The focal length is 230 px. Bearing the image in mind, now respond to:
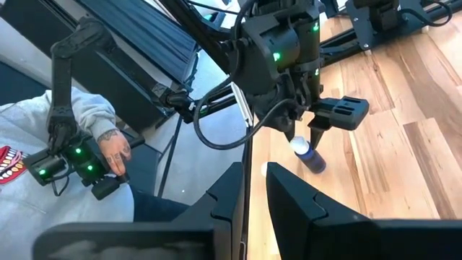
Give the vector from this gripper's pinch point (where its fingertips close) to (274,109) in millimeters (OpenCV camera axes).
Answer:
(38, -44, 184)

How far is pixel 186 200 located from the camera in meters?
1.866

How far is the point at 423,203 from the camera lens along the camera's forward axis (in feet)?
1.092

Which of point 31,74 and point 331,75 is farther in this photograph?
point 31,74

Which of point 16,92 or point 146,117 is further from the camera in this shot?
point 146,117

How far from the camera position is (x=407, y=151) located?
1.248 ft

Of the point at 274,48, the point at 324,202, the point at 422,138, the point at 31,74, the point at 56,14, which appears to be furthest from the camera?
the point at 56,14

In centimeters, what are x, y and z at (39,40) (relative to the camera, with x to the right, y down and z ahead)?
(-202.7, -91.8, 238.3)

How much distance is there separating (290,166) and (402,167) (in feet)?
0.658

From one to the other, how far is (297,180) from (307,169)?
1.354 ft

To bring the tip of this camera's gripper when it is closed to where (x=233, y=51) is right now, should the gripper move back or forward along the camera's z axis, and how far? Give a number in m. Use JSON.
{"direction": "forward", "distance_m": 0.155}

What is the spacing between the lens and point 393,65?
476mm

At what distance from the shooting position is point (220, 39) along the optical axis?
1.802 feet

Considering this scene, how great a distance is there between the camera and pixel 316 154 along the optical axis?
0.417 metres

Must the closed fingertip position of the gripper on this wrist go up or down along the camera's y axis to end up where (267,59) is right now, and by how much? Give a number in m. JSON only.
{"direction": "up", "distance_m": 0.093}

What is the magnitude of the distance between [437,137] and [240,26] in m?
0.357

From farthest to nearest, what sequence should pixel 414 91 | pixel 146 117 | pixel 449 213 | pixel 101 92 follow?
pixel 146 117 > pixel 101 92 > pixel 414 91 > pixel 449 213

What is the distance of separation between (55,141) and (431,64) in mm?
735

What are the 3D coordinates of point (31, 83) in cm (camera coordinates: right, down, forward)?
(-144.7, -32.9, 163.5)

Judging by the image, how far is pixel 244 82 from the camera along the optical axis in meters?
0.282

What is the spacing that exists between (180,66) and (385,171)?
2.891 metres

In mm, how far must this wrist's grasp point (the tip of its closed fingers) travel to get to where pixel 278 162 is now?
425

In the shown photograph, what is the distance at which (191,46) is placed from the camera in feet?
10.694

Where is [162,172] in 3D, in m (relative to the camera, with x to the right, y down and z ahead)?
(-0.720, 0.418, 2.274)

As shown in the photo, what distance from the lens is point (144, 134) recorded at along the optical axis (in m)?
2.975

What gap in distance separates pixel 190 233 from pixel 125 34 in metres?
2.865

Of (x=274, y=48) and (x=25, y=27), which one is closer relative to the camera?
(x=274, y=48)
